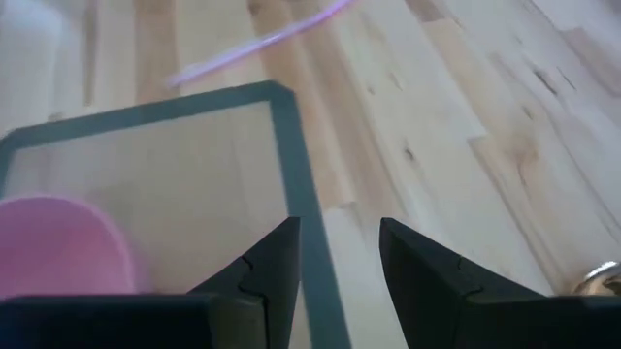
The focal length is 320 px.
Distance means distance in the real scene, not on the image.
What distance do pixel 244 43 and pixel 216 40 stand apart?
0.102 ft

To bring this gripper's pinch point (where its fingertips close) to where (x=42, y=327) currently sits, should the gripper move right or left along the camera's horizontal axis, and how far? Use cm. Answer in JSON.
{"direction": "left", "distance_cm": 4.2}

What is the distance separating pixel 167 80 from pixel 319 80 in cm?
15.4

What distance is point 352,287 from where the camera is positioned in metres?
0.205

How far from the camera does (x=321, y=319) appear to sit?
0.650ft

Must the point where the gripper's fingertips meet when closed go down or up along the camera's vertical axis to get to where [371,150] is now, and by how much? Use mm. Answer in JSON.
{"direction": "up", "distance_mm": 39}

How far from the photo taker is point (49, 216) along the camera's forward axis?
20.6 centimetres

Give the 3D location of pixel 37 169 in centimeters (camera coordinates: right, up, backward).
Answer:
(-23.2, 0.6, -26.7)

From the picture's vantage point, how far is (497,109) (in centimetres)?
26.8

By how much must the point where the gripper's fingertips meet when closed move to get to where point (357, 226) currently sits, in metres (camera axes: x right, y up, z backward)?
(0.023, -0.017, -0.116)

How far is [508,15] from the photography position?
1.077ft

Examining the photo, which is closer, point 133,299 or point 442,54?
point 133,299

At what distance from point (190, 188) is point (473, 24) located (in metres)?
0.320

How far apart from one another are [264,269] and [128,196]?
8.78 inches

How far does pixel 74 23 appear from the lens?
366 millimetres

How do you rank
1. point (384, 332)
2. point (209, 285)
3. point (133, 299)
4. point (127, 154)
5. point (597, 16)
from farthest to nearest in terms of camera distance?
point (597, 16)
point (127, 154)
point (384, 332)
point (209, 285)
point (133, 299)

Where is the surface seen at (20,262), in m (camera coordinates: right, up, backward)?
(-0.200, -0.059, -0.218)

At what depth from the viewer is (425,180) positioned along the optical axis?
0.239m

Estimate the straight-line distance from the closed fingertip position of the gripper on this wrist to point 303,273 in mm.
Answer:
114

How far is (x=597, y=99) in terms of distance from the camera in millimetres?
266

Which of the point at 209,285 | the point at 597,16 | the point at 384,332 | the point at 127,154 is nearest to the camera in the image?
the point at 209,285

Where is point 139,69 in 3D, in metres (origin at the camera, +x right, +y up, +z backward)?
(-0.177, 0.112, -0.328)

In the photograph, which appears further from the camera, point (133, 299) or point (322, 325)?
point (322, 325)

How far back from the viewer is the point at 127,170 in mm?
261

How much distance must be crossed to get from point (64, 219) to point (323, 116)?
0.670 ft

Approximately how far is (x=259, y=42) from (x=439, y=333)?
0.331 metres

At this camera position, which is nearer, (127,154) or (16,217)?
(16,217)
